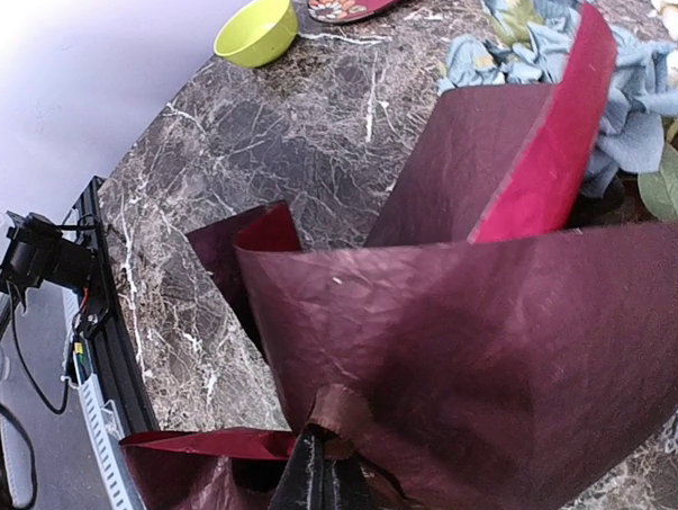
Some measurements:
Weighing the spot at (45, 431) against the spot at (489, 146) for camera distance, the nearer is the spot at (489, 146).
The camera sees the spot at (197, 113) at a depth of 47 centimeters.
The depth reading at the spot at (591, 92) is 9 centimeters.
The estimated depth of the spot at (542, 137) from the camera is 9 centimeters.
